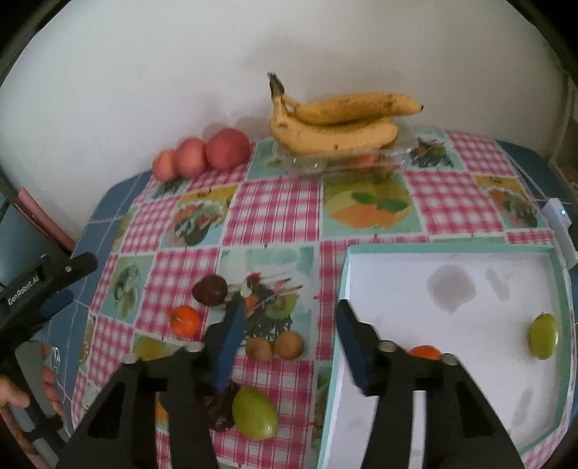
How far away does the green fruit near column 255, row 411 sit from the point where this was shot? [m]
Answer: 0.140 metres
Range to the surface at column 277, row 241? [m]
Answer: 0.257 metres
Would you say the surface at column 179, row 202 is behind the surface at column 294, row 171, depth-wise, from the camera's view?
Answer: Yes
How far into the scene is the surface at column 244, row 60, counting from the camera? [m]
Answer: 0.276 metres
Along the viewing direction, how far away is the surface at column 221, row 316? [m]
Answer: 0.229 metres
what is distance of the surface at column 234, row 233 to the camera
[m]
Answer: 0.281 metres
